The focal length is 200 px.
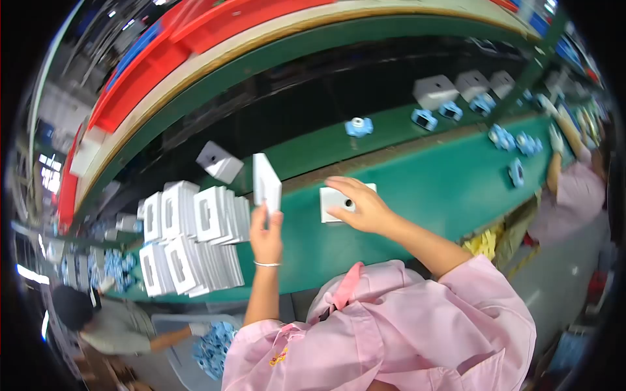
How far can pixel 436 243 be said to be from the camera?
0.301m

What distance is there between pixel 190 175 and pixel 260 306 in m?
0.989

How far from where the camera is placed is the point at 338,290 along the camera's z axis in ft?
1.237

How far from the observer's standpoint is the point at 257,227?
35.5cm

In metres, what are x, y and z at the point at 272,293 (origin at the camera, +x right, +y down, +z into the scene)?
(-0.090, 0.192, 0.354)

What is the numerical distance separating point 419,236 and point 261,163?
0.307 meters

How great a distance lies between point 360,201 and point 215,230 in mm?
377

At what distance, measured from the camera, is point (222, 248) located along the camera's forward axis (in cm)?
56.7

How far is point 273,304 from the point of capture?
0.355m

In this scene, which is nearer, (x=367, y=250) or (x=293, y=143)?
(x=367, y=250)

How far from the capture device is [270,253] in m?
0.357

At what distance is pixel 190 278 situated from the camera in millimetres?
391

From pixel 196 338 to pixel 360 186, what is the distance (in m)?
1.152

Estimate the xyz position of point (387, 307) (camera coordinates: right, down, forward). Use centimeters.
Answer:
(9.2, 14.6, 22.4)

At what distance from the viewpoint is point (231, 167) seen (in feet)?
2.141

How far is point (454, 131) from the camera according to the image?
59.4 cm

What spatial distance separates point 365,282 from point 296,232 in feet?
1.000

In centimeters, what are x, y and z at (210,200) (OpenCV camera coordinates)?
(-29.3, 1.2, 49.3)

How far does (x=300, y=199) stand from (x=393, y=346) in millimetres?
508
